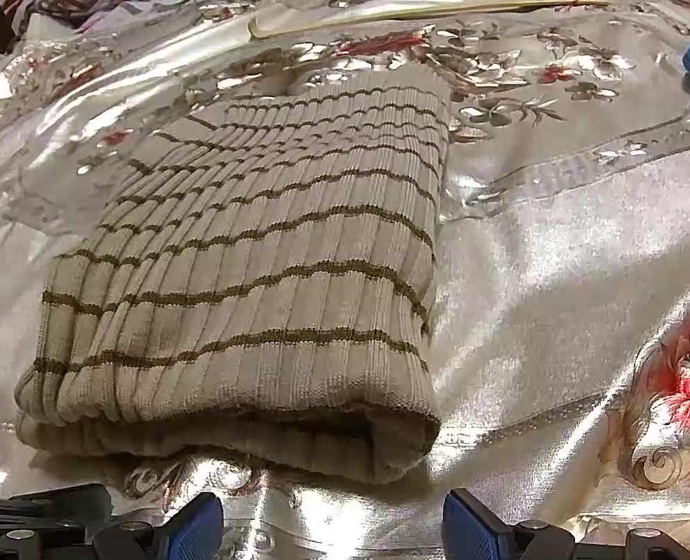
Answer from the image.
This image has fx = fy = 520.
(1) Can you tell if pixel [236, 202] is closer to the camera than pixel [365, 429]? Yes or no?
Solution: no
(2) Say which is more distant from the camera: pixel [57, 418] or pixel [465, 545].
Solution: pixel [57, 418]
(3) Less than 4.7 in between the lens and pixel [339, 284]? Yes or no?
Solution: no
(4) Which is more close to camera, pixel [273, 521] or pixel [361, 66]?
Solution: pixel [273, 521]
(5) How far is pixel [236, 202] located from pixel [361, 66]?
Solution: 11.1 in
